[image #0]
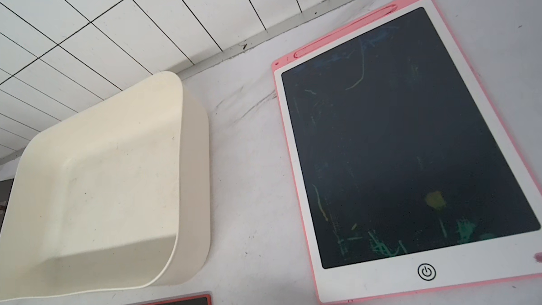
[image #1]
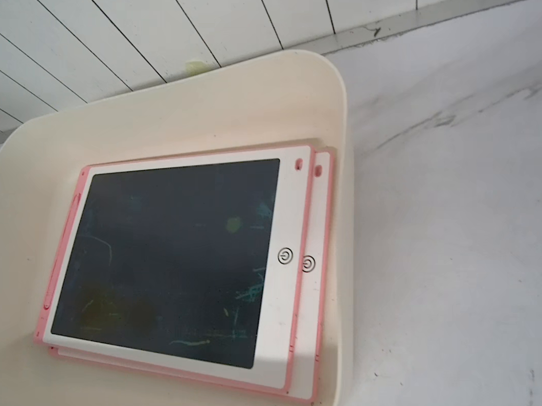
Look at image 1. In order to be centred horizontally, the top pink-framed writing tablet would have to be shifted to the right.
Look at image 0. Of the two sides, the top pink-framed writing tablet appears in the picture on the right.
